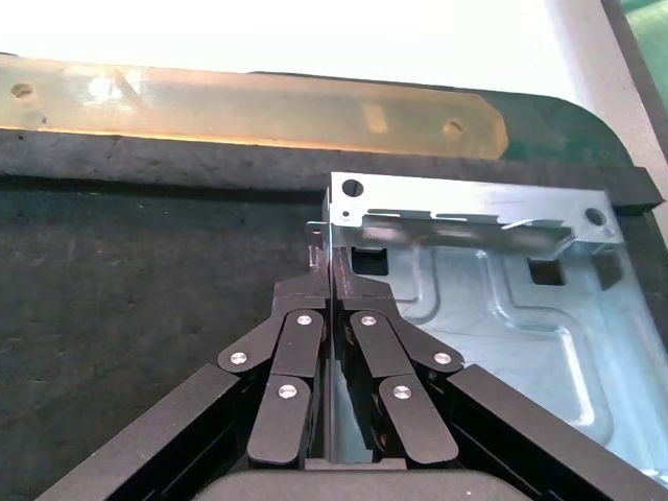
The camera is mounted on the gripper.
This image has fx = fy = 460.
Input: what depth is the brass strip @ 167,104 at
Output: 215 mm
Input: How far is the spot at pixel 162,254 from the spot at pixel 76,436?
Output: 75 mm
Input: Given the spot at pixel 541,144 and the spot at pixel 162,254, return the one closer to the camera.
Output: the spot at pixel 162,254
